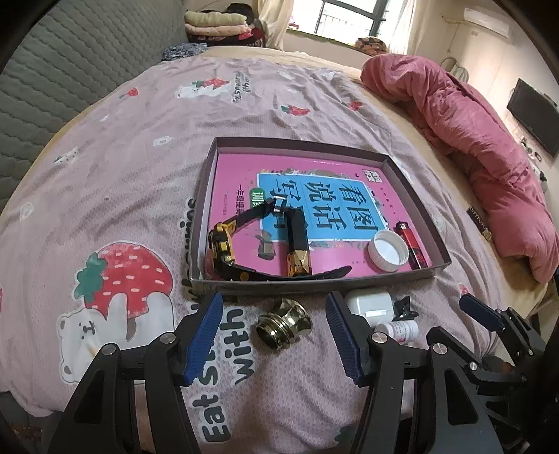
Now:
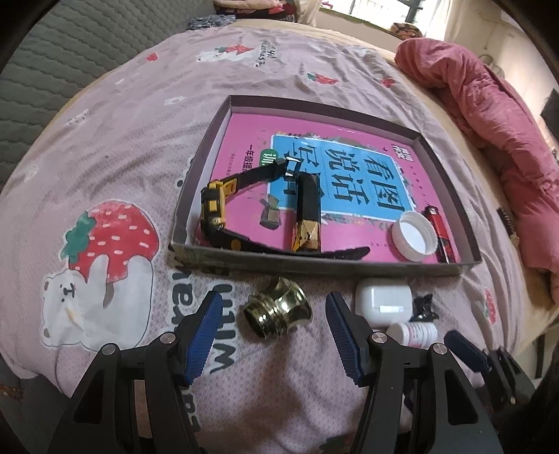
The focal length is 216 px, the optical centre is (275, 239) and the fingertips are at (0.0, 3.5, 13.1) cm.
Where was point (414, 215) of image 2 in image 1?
[386, 233]
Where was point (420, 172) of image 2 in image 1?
[389, 191]
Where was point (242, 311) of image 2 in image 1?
[255, 329]
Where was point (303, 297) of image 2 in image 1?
[303, 311]
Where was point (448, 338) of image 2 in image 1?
[433, 333]
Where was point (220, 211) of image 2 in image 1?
[229, 250]
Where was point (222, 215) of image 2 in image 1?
[231, 253]
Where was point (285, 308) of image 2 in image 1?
[291, 321]
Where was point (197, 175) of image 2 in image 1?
[199, 218]
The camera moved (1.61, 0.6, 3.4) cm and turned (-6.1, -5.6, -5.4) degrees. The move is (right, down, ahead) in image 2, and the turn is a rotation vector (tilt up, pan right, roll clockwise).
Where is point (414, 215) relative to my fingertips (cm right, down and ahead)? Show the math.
Same point in image 1: (386, 233)
Lens distortion: too large to triangulate
Depth ≈ 18.3 cm
Right of the camera ≈ 13.9 cm
Down from the camera ≈ -2.4 cm
From the fingertips = (right, down, depth) − fingertips = (13.9, -2.4, 18.3) − (0.0, 3.5, 13.1) = (13.9, -5.9, 5.2) cm
Is that point where the fingertips would close? no
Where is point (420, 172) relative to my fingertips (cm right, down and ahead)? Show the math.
Same point in image 1: (389, 191)
Lens distortion: too large to triangulate
Depth ≈ 24.1 cm
Right of the camera ≈ 20.1 cm
Down from the camera ≈ -9.3 cm
From the fingertips = (right, down, depth) − fingertips = (20.1, -9.3, 24.1) − (0.0, 3.5, 13.1) = (20.1, -12.8, 11.0) cm
Is that point where the fingertips would close? no
